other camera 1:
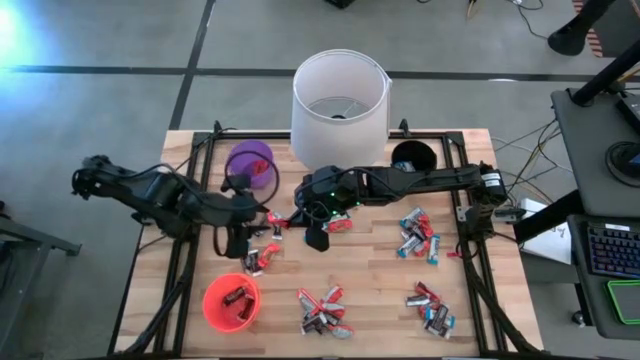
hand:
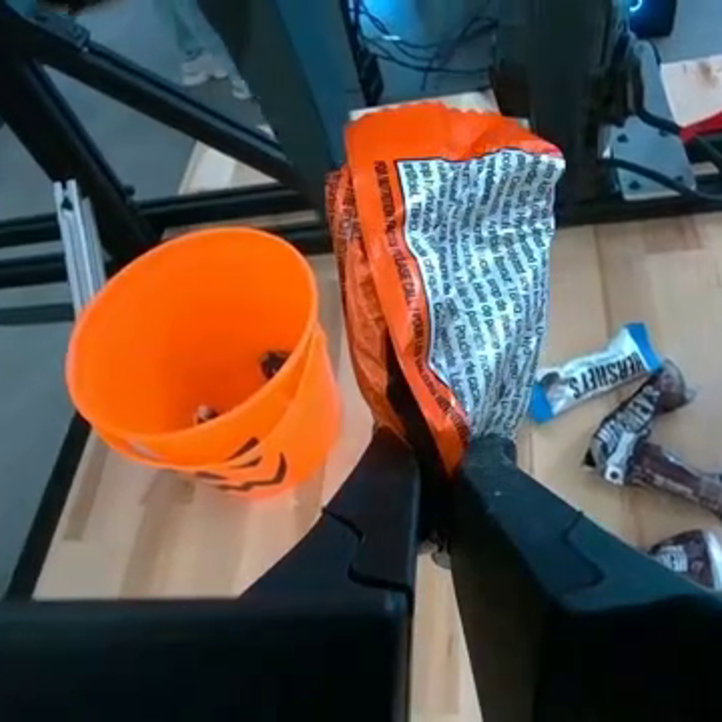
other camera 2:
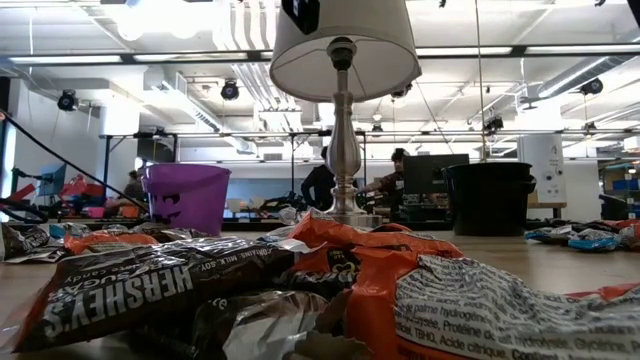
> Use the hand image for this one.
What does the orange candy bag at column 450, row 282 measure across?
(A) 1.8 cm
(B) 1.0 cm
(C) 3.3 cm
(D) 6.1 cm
(C) 3.3 cm
